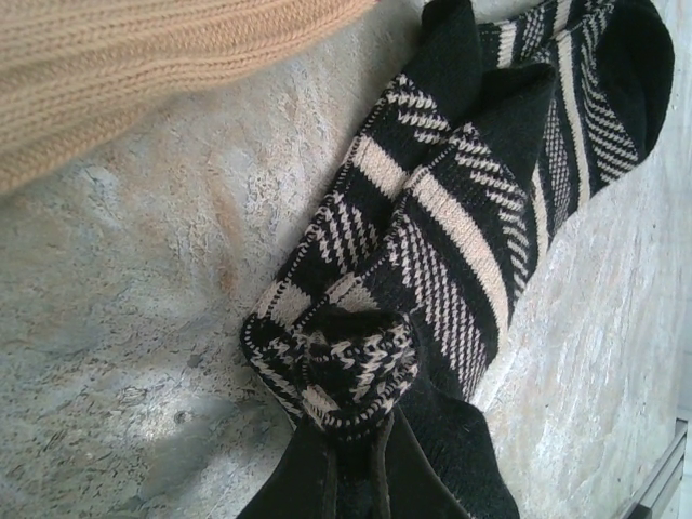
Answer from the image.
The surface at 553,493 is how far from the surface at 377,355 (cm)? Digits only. 21.9
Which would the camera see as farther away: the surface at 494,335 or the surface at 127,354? surface at 494,335
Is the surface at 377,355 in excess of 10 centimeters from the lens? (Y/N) N
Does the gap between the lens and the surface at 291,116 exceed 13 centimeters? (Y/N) N
